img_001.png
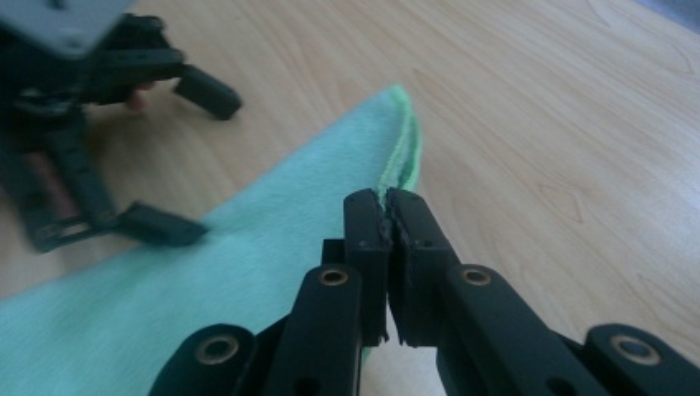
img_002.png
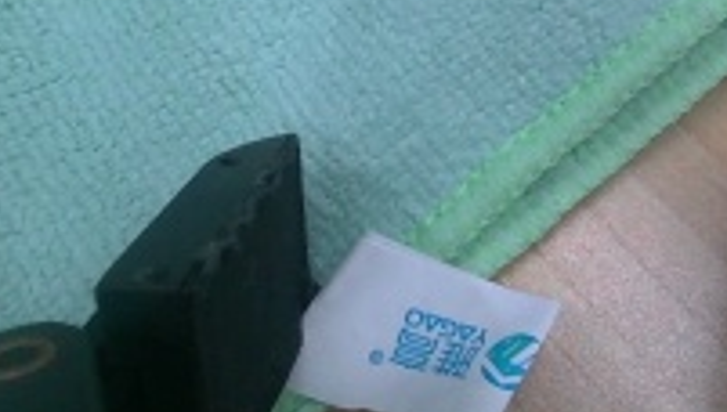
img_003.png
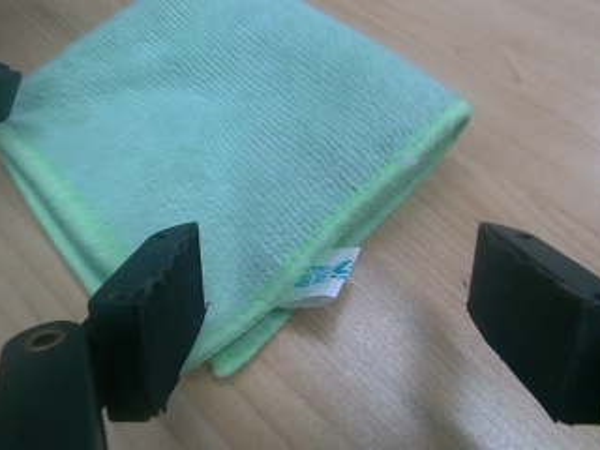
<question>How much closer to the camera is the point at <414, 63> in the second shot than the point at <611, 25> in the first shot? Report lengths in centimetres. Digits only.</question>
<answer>18.2</answer>
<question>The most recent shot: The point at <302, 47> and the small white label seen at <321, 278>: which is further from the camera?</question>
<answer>point at <302, 47></answer>
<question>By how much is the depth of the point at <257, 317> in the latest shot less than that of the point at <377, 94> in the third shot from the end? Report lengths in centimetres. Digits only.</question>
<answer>15.1</answer>
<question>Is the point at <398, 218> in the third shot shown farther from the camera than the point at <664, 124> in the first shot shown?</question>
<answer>no</answer>
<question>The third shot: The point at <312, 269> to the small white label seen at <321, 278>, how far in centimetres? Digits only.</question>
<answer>0.4</answer>
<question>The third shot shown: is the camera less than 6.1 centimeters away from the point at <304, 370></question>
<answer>no</answer>
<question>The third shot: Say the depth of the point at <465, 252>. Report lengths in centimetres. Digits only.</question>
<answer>13.4</answer>
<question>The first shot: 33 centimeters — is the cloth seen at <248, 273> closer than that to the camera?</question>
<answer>yes</answer>
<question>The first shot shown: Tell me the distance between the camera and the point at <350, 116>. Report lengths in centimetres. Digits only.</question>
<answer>24.9</answer>
